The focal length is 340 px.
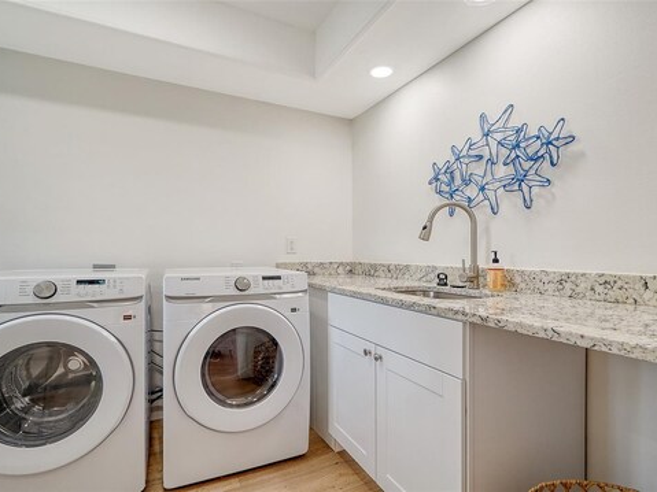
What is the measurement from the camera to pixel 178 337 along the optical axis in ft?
4.87

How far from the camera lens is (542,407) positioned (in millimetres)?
1096

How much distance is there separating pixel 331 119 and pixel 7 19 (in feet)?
5.91

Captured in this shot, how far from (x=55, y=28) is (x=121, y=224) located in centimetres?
98

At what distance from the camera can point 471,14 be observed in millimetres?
1475

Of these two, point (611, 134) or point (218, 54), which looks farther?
point (218, 54)

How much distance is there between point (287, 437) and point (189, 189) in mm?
1540

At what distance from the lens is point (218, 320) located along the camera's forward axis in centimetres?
152

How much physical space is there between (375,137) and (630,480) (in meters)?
2.09

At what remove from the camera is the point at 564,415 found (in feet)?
3.75

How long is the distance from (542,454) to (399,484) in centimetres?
49

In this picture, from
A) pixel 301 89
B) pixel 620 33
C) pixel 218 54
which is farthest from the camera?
pixel 301 89

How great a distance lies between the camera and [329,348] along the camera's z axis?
69.9 inches

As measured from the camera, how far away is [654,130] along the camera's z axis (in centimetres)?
106

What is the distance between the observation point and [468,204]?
5.57 ft

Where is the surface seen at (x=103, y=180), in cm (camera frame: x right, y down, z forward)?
(-129, -38, 198)

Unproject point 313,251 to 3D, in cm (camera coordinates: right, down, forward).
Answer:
(-11, 4, 252)

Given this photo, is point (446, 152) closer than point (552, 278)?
No

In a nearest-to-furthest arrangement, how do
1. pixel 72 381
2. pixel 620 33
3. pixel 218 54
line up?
pixel 620 33 → pixel 72 381 → pixel 218 54

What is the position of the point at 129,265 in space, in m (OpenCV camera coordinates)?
(-1.17, 0.11, 2.02)

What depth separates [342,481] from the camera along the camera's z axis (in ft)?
5.07

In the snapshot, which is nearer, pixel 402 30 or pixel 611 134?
pixel 611 134

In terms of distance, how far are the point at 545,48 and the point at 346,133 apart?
1.49 metres
